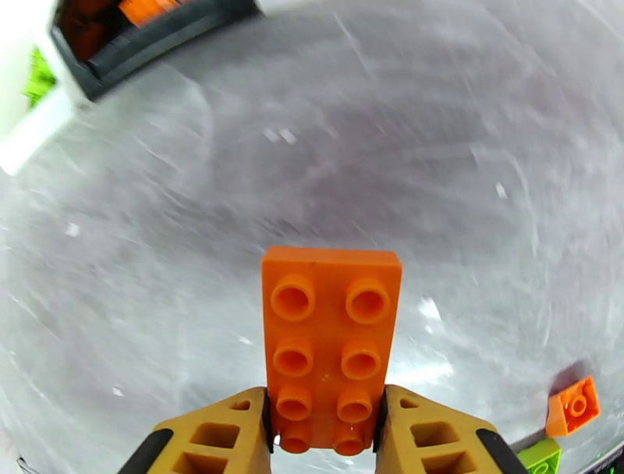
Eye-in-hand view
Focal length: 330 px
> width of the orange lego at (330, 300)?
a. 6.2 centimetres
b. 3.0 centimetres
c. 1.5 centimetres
b
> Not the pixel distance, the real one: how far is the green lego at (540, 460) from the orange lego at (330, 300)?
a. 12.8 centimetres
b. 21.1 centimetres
b
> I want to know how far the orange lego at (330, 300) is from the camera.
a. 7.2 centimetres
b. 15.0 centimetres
a
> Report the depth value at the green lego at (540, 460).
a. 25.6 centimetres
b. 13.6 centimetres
b
